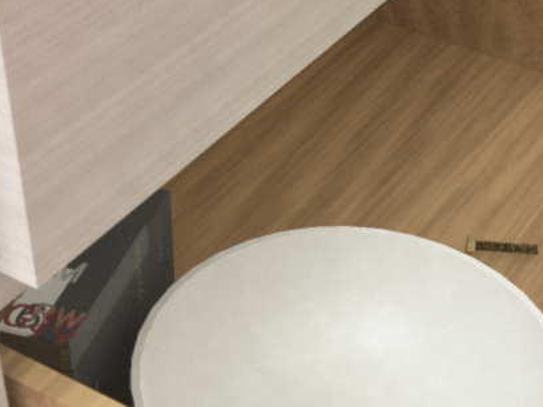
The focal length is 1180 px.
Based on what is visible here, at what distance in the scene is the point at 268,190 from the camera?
0.566m

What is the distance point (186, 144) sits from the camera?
0.316m

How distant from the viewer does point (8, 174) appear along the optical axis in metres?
0.261

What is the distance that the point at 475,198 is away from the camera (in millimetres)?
564

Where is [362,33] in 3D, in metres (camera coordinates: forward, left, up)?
(0.687, -0.053, 0.098)

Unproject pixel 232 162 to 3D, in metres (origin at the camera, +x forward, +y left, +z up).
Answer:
(0.584, 0.019, 0.020)

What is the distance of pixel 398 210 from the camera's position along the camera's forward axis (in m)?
0.555

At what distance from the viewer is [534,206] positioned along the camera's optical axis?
55.9cm

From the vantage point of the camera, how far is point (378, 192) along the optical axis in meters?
0.567

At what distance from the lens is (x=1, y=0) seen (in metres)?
0.235

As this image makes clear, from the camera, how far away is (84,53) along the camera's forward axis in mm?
264
